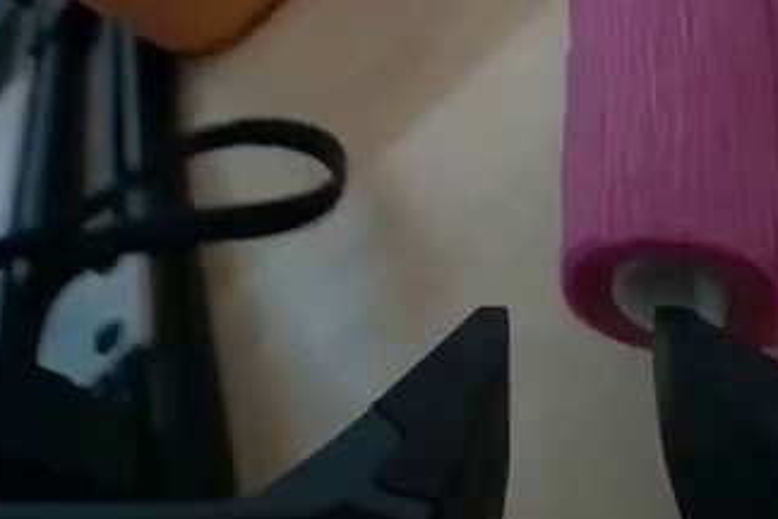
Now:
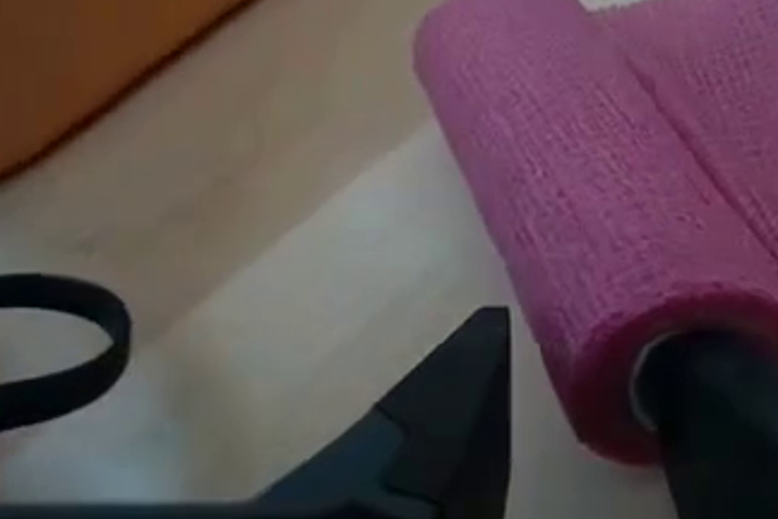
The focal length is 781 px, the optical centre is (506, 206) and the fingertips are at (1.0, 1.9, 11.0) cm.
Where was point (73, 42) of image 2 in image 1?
out of view
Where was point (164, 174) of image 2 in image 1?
[360, 31]
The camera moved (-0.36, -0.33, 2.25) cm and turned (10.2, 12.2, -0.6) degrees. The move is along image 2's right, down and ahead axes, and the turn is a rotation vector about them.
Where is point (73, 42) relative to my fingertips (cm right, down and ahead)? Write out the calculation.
Match in image 1: out of view, so can't triangulate
Estimated depth: about 24.9 cm
Right of the camera: about -14.0 cm
Down from the camera: about -5.3 cm
Offset = (right, down, depth) - fingertips = (-14.0, -5.3, 24.9) - (1.0, 1.9, 11.0) = (-15.0, -7.2, 13.9) cm
Would closing now pinch that exact spot? no
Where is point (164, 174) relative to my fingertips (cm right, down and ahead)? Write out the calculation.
Match in image 1: (360, 31)
Lens distortion: small, but there's too little parallax to triangulate reliably
Estimated depth: about 22.7 cm
Right of the camera = (x - centre x) * depth / focal length = (164 - 506) * 22.7 / 781 = -9.9 cm
Down from the camera = (y - centre y) * depth / focal length = (174 - 206) * 22.7 / 781 = -0.9 cm
Offset = (right, down, depth) - fingertips = (-9.9, -0.9, 22.7) - (1.0, 1.9, 11.0) = (-10.9, -2.8, 11.7) cm
Would closing now pinch that exact spot? no
